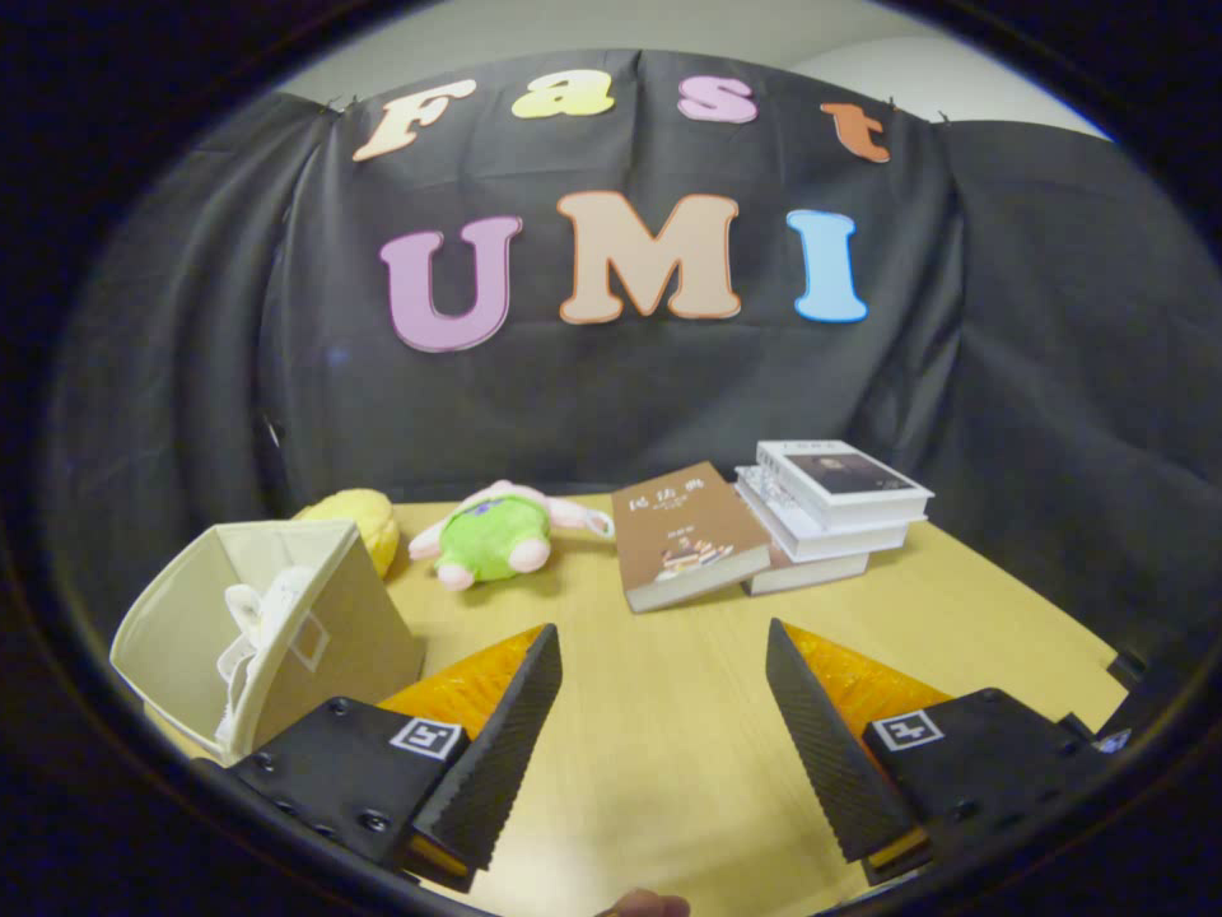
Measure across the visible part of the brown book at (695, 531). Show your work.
True size ~ 17.7 cm
Endpoints: (618, 558), (754, 511)
Apparent size = sqrt((754 - 618)**2 + (558 - 511)**2) = 144 px
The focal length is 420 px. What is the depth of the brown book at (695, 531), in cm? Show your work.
Depth = focal length * true size / apparent size = 420 * 17.7 / 144 = 51.6 cm
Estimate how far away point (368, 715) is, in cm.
6.1
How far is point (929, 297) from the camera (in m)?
0.83
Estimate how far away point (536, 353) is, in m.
0.77
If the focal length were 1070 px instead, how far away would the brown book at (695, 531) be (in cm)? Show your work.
Depth = focal length * true size / apparent size = 1070 * 17.7 / 144 = 131.5 cm
